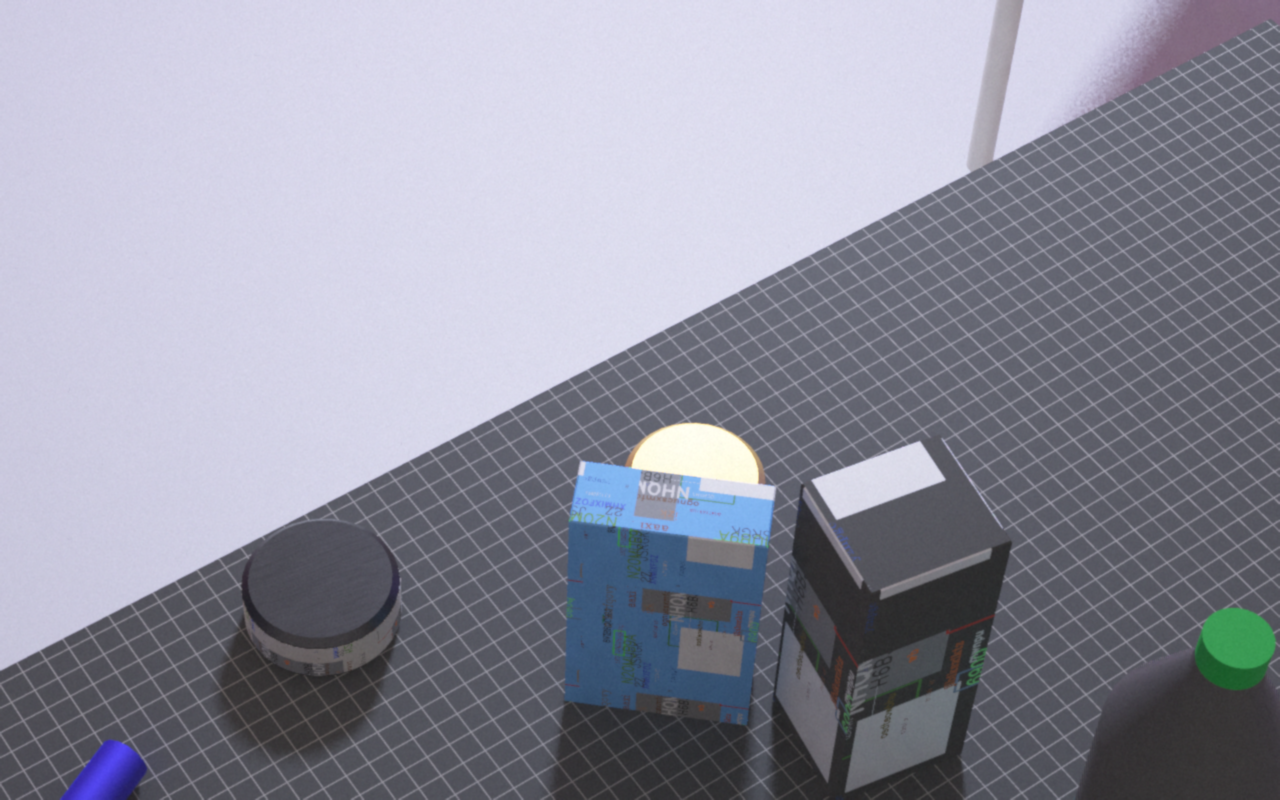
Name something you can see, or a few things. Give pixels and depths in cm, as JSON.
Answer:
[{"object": "box", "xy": [665, 591], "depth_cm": 134.8}]

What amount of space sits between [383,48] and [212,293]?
1.306 ft

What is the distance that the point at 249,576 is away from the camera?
1441 mm

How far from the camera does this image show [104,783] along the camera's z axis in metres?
1.369

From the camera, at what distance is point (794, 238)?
2836 millimetres

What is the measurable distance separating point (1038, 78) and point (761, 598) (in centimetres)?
176.4

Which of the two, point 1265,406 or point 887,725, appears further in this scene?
point 1265,406

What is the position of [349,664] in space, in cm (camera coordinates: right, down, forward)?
(-15.5, 14.1, 143.7)

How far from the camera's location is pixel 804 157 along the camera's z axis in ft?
9.553

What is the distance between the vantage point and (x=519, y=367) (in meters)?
2.712

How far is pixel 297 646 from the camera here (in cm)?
141.9

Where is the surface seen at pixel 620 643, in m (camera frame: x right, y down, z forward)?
(-0.010, 0.126, 1.390)

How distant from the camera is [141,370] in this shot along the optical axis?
2693 mm

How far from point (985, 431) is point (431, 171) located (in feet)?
4.609

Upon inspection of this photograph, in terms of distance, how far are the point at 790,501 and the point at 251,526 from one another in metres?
1.144

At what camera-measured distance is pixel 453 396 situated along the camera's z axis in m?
2.685

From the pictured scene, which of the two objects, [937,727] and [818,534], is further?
[937,727]

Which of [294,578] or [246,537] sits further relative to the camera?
[246,537]
